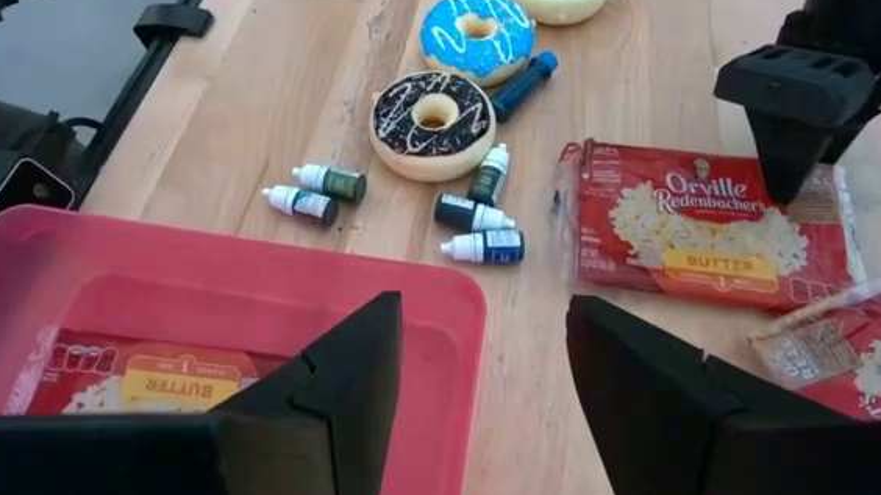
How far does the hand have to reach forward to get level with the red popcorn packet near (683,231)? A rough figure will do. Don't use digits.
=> Eighteen centimetres.
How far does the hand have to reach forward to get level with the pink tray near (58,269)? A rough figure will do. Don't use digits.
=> Seventeen centimetres.
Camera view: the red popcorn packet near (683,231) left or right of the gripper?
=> Right.
